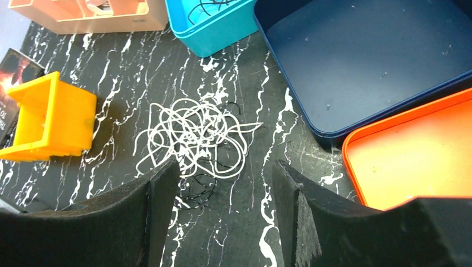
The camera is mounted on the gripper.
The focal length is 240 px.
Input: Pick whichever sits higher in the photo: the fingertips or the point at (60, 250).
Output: The fingertips are higher in the photo.
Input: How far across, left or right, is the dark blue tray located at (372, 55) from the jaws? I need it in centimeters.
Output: It's 16.1 cm right.
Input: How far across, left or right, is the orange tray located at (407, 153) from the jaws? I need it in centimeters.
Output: It's 17.5 cm right.
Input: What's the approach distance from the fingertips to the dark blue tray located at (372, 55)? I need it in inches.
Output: 6.1 in.
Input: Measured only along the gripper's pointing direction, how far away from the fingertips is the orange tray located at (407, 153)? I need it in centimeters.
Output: It's 5.2 cm.
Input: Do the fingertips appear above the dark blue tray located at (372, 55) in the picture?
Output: No.
